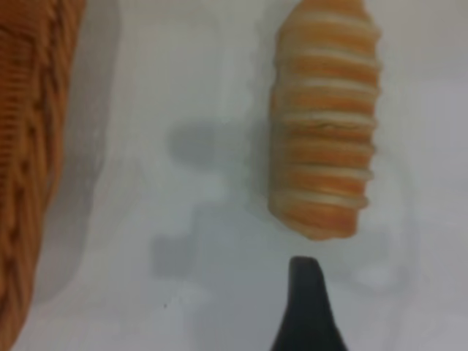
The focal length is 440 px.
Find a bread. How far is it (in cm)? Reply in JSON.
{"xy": [326, 124], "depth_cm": 24.8}
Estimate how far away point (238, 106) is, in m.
0.283
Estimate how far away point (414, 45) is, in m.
0.303
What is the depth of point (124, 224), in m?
0.270
